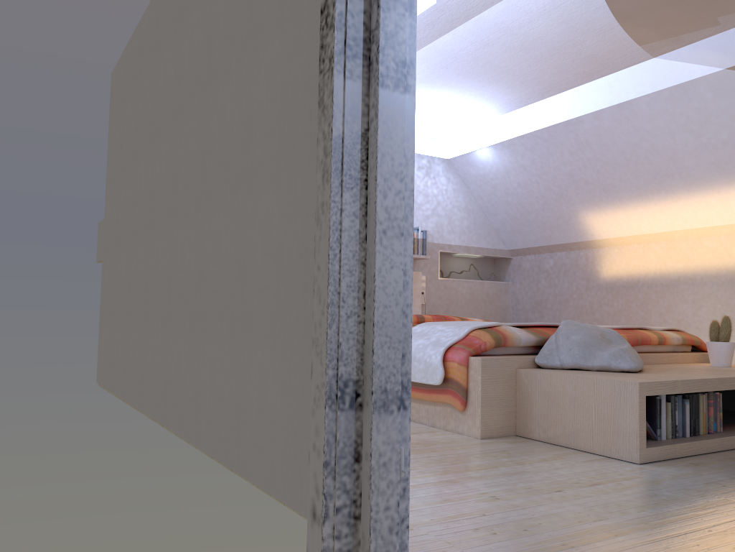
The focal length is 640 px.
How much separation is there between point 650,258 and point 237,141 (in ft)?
14.6

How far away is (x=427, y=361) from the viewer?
10.0 feet

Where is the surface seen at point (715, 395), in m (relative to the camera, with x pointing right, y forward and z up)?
(1.52, 2.78, -0.52)

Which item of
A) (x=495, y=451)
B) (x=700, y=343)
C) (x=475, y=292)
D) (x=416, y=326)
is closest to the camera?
(x=495, y=451)

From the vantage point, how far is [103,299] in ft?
15.6

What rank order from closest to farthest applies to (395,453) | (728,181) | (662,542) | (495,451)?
1. (395,453)
2. (662,542)
3. (495,451)
4. (728,181)

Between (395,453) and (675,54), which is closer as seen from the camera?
(395,453)

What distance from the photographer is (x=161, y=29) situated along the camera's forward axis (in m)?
3.51

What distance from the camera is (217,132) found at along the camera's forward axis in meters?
2.54

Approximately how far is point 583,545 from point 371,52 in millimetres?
1227

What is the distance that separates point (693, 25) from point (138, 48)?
350 cm

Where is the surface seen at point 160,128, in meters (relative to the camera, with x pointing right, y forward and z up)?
(-1.11, 3.42, 0.79)

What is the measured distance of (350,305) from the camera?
1.30 metres

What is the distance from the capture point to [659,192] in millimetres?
5196

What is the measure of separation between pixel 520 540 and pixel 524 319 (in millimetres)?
5524

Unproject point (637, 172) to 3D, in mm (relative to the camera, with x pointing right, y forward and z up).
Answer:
(2211, 5207, 843)

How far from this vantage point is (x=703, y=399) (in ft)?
9.00

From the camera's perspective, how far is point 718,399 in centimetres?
279

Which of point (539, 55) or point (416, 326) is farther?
point (539, 55)

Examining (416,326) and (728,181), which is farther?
(728,181)

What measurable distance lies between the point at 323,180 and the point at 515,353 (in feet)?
6.78

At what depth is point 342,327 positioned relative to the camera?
4.24ft

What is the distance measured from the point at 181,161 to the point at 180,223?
11.8 inches
